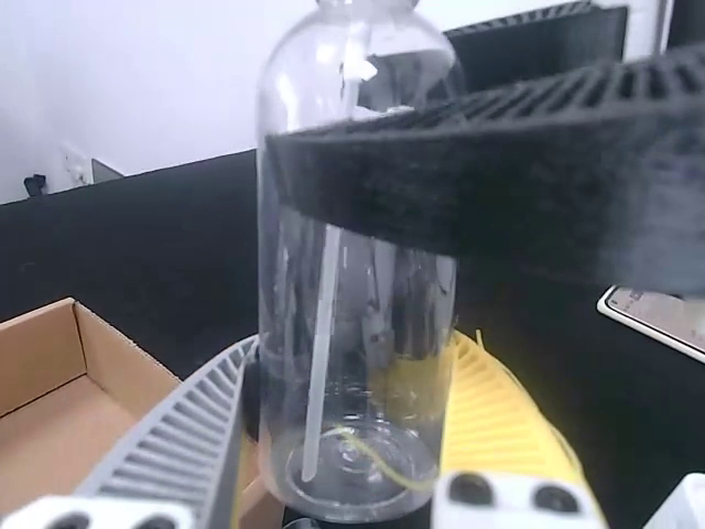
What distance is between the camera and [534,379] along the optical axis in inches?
13.89

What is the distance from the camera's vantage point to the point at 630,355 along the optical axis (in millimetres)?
389

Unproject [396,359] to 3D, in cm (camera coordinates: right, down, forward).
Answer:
(1.2, 2.1, 10.4)

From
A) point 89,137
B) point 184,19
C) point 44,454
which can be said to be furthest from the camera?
point 89,137

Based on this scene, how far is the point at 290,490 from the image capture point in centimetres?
11.0

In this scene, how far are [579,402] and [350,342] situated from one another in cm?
29.6

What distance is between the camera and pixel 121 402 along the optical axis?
0.922 feet

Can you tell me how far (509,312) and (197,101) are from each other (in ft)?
2.534

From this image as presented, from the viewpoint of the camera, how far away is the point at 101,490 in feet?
0.255

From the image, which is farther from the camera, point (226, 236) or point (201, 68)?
point (201, 68)

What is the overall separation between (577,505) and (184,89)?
3.405ft

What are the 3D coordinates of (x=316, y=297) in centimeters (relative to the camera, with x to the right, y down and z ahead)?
(-0.5, 0.8, 10.0)

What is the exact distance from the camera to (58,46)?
4.032 ft

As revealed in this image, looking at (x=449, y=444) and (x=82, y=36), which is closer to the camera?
(x=449, y=444)

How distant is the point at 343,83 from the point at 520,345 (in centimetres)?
33.8

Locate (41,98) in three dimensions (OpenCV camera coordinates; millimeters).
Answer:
(-827, -443, 1392)

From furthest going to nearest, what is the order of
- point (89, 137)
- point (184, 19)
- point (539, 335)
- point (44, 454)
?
point (89, 137) > point (184, 19) > point (539, 335) > point (44, 454)

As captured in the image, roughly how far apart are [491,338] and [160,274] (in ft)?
0.880

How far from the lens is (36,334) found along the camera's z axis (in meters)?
0.263

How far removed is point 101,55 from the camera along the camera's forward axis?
112.2cm

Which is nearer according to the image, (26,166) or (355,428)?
(355,428)

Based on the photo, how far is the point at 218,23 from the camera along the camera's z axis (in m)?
0.860

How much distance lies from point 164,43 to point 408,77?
1.020 m
